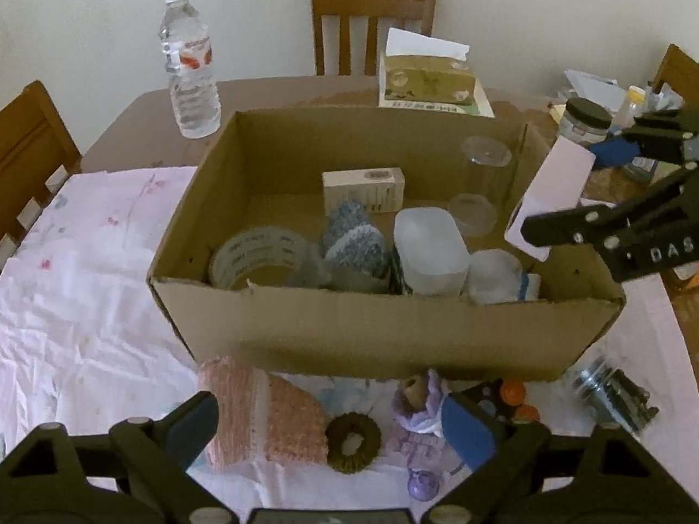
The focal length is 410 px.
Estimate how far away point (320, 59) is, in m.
1.134
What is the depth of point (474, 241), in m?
0.379
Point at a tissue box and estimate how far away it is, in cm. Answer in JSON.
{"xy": [424, 78], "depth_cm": 49.5}
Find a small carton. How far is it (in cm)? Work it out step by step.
Pixel: (378, 189)
Endpoints: (323, 193), (403, 189)
Size in the image = √((403 − 323)² + (193 − 189)²) = 80 px
Real size ≈ 7.7 cm
Depth = focal length × real size / size in the image = 410 × 7.7 / 80 = 39.5 cm
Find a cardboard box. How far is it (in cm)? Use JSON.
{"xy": [257, 177], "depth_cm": 40.7}
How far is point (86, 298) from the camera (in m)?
0.347
